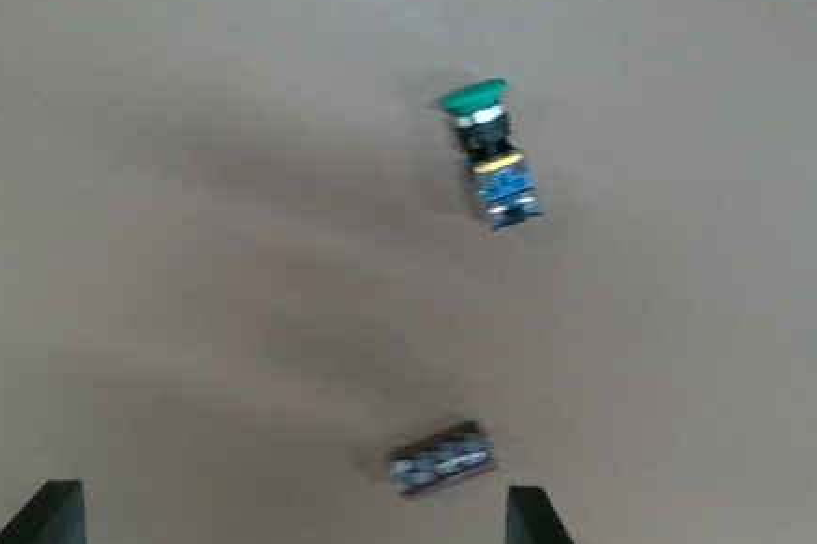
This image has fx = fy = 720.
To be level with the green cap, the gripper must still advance 9.3 in.
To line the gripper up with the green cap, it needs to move 3.3 in to the right.
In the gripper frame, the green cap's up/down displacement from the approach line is 4.4 in up.
